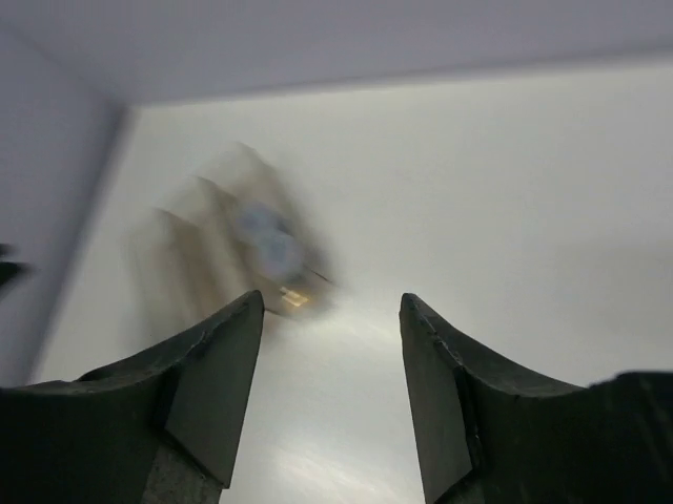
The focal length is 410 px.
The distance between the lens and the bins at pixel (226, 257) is 62.0cm.
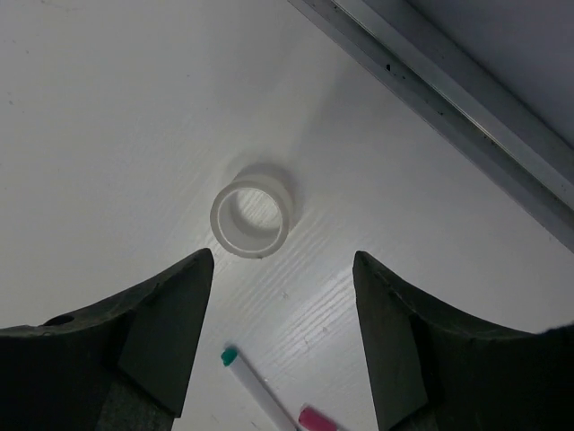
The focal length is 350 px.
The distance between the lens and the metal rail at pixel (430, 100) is 18.7cm.
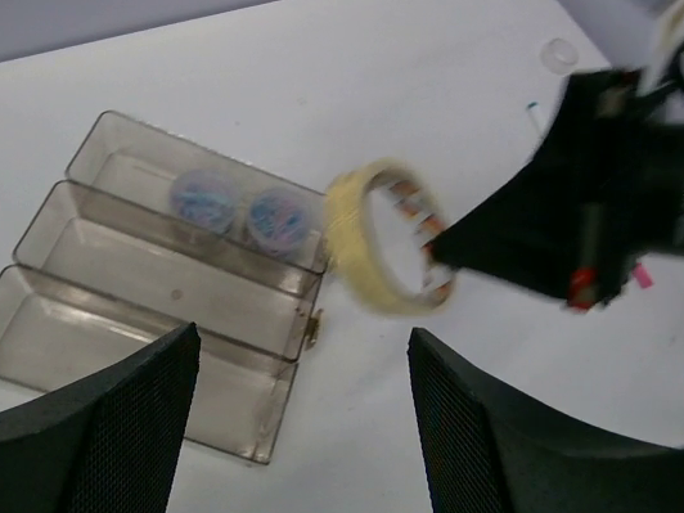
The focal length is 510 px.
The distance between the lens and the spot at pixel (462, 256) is 26.3cm.
